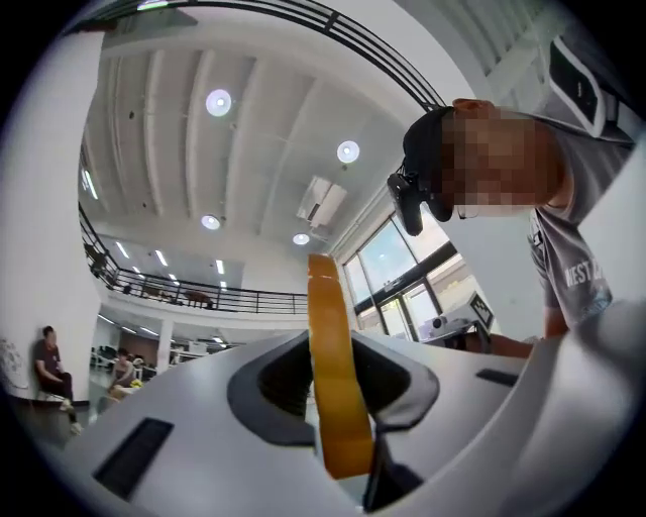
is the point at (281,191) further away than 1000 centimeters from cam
no
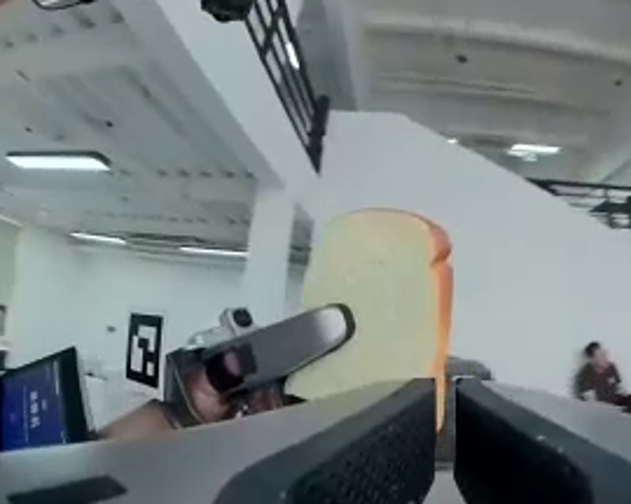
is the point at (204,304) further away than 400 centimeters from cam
yes
